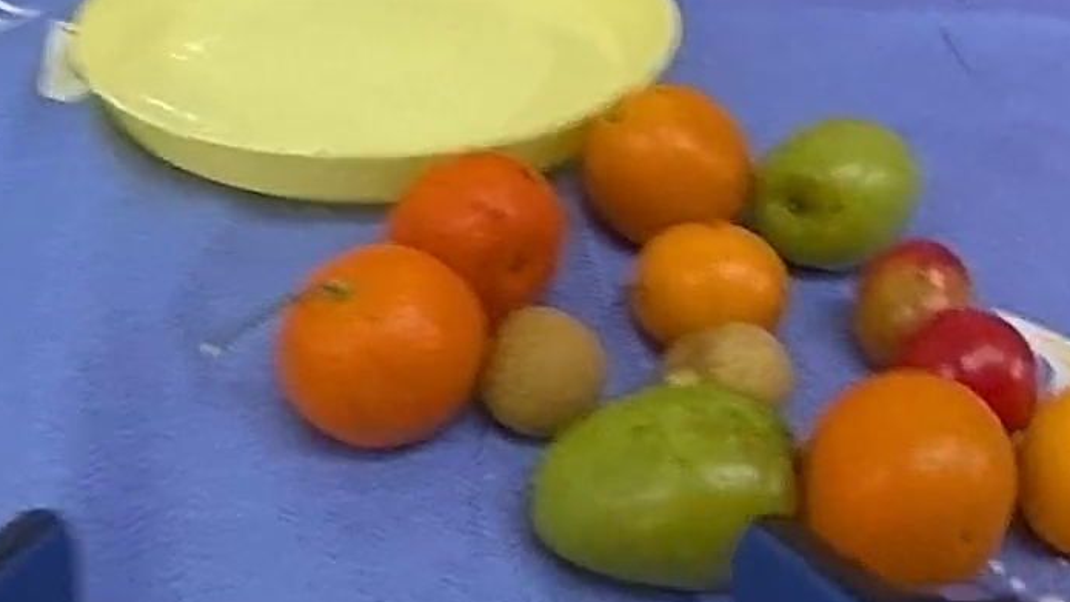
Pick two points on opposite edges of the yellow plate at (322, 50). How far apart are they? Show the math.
Real size ≈ 17.7 cm
Opposite edges: (78, 70), (679, 30)
Size in pixels = √((679 - 78)² + (70 - 30)²) = 602 px
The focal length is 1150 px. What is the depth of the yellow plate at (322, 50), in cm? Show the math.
Distance from the camera = focal length × real size / size in pixels = 1150 × 17.7 / 602 = 33.8 cm
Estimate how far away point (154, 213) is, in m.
0.287
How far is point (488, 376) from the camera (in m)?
0.227
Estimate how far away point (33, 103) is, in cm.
32.7
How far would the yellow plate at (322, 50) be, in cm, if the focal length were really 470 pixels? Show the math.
Distance from the camera = focal length × real size / size in pixels = 470 × 17.7 / 602 = 13.8 cm
